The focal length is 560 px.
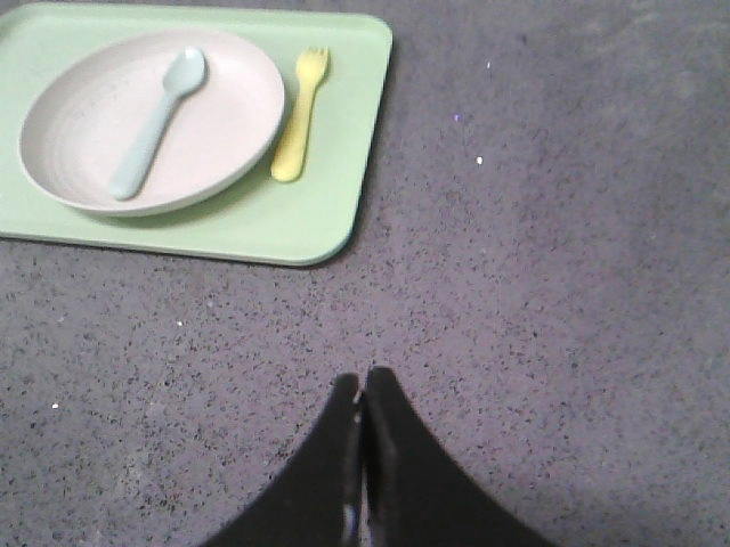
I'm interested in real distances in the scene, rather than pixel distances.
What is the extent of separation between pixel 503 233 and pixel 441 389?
0.119 m

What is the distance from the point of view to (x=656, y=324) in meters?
0.330

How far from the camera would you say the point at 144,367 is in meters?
0.333

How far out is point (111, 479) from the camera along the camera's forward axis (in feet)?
0.974

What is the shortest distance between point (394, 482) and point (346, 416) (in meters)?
0.020

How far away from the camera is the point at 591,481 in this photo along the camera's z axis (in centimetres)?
28.2

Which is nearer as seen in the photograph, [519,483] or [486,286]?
[519,483]

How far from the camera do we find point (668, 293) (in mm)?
341

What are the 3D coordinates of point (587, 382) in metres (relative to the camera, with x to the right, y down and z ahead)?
(0.125, 0.067, 0.311)

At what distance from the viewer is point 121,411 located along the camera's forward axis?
0.318 metres

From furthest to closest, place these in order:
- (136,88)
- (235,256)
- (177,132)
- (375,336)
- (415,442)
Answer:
(136,88) → (177,132) → (235,256) → (375,336) → (415,442)

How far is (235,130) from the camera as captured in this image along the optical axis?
1.453 feet

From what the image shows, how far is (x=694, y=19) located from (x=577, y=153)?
0.208 meters

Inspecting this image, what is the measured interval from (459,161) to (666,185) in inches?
5.60

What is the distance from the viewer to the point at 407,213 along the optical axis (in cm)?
39.0

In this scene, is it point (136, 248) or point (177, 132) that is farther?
point (177, 132)

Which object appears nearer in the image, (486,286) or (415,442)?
(415,442)

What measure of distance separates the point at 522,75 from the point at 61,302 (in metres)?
0.388

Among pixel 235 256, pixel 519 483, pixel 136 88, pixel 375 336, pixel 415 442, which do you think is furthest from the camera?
pixel 136 88

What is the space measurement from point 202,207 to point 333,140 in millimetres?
112

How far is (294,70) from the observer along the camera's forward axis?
488 mm

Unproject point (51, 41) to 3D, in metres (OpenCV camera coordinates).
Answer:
(-0.291, -0.206, 0.533)

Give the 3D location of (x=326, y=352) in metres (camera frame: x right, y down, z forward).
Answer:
(-0.021, 0.055, 0.331)
